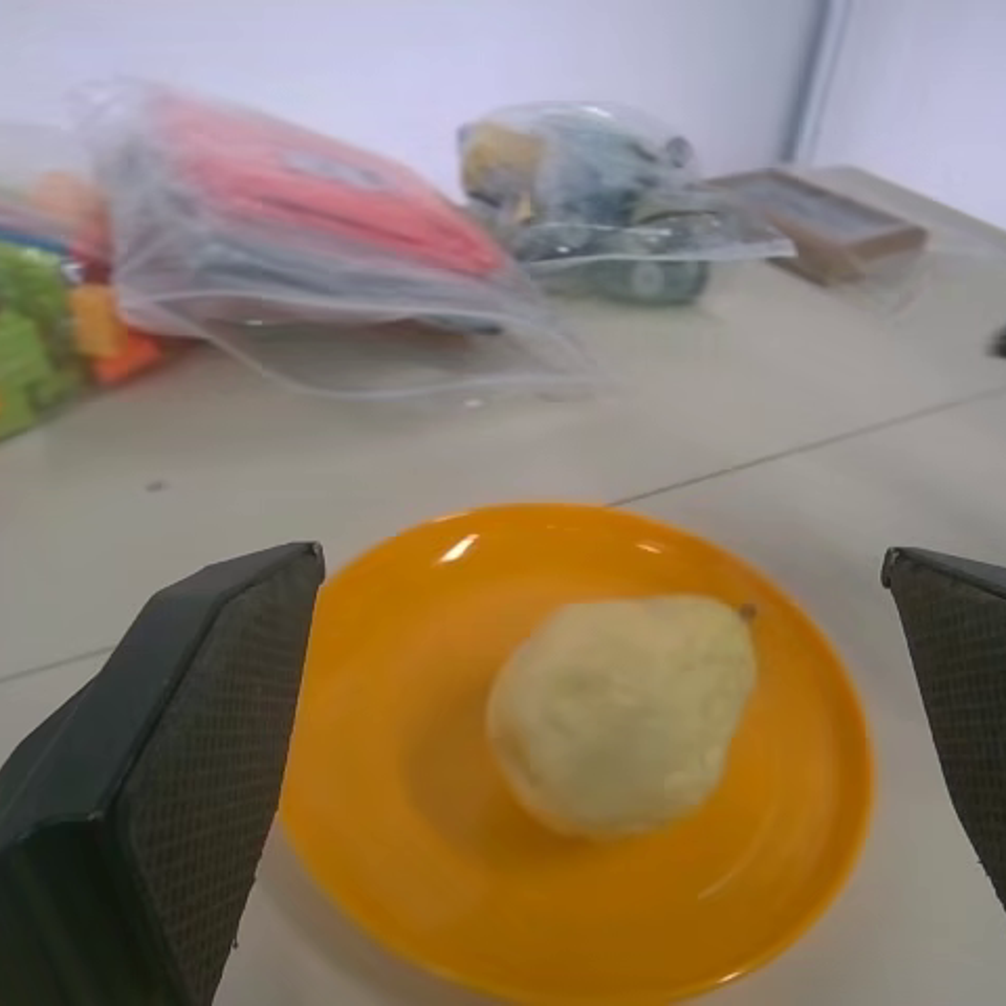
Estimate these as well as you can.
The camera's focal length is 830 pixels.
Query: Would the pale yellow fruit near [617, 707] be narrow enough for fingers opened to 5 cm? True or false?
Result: False.
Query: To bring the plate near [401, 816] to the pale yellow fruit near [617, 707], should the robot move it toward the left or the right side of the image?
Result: right
